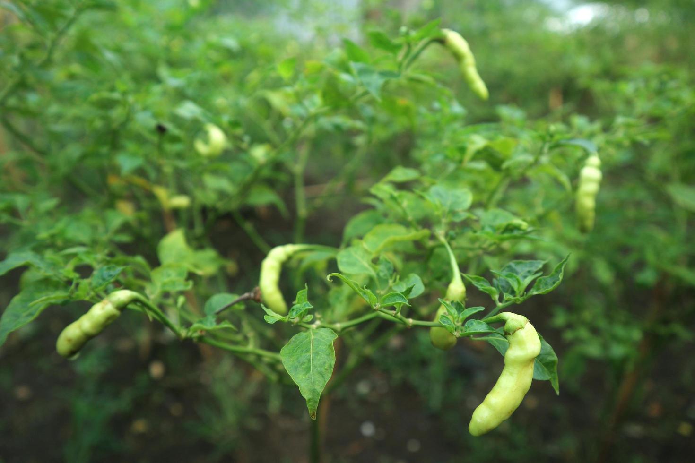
Operator: Seen from the camera, which is farther off, the green leaf at (310, 363) or the thin twig at (242, 298)?
Robot: The thin twig
Operator: Seen from the camera, which is farther off, the unripe green chili pepper at (508, 375) or the point at (375, 241)?
Robot: The point at (375, 241)
Operator: Seen from the camera, which is farther off, the point at (372, 80) or the point at (317, 344)?
Robot: The point at (372, 80)
